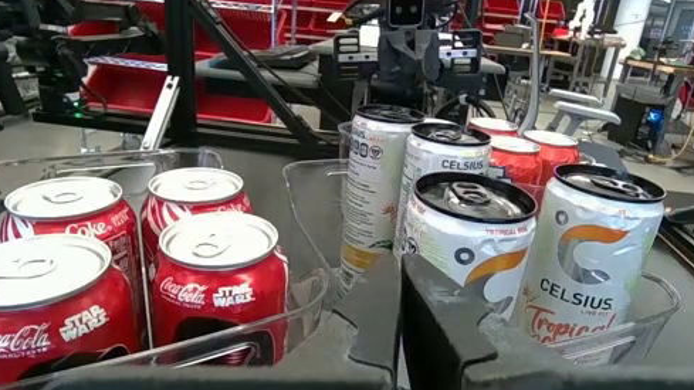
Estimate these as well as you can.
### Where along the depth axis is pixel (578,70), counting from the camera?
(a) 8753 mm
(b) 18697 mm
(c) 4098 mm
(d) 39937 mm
c

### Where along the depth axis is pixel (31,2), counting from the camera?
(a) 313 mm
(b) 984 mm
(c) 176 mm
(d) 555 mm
d

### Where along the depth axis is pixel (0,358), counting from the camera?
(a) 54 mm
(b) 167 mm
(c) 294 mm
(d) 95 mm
b

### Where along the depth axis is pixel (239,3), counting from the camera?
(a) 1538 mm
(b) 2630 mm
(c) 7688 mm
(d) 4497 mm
b

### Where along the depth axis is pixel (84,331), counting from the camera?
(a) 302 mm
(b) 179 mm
b

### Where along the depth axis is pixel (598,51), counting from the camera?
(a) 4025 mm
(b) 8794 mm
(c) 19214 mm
a

